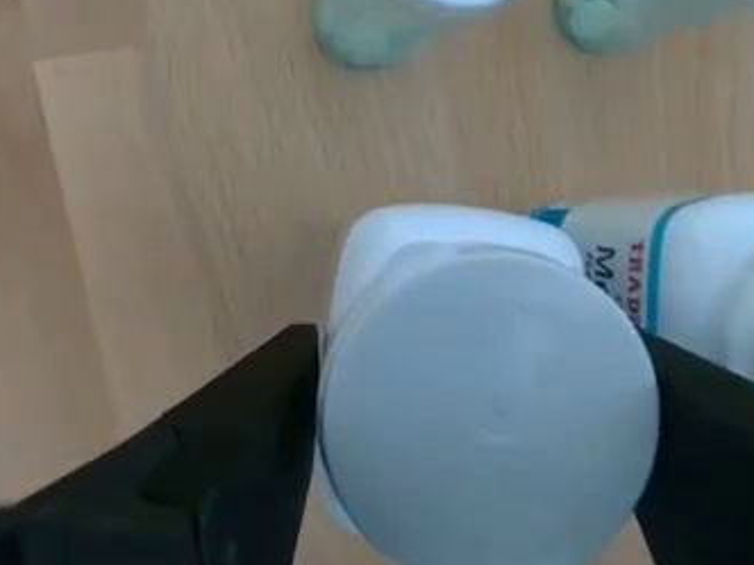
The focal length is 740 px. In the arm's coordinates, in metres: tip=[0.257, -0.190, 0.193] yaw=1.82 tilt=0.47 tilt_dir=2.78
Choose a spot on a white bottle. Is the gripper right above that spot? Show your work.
White bottle: pixel (487, 439)
Spot straight below the gripper: (455, 377)
Error right in the image ≈ -0.007 m (as if seen from straight overhead; perspective puts the point's pixel right of the landing spot)
Error up in the image ≈ -0.003 m
Image right, in the arm's axes = (cos(yaw), sin(yaw)) = (cos(1.82), sin(1.82)) = (-0.247, 0.969)
Image up, in the arm's axes = (-sin(yaw), cos(yaw)) = (-0.969, -0.247)
Move = error right × image right + error up × image up = -0.007 × (-0.247, 0.969) + (-0.003) × (-0.969, -0.247) = (0.005, -0.006) m
Target = tip + move = (0.257, -0.190) + (0.005, -0.006) = (0.262, -0.196) m
Distance to move = √(0.005² + (-0.006)²) = 0.008 m
Lined up (within 0.02 m)? 0.008 < 0.02, so yes
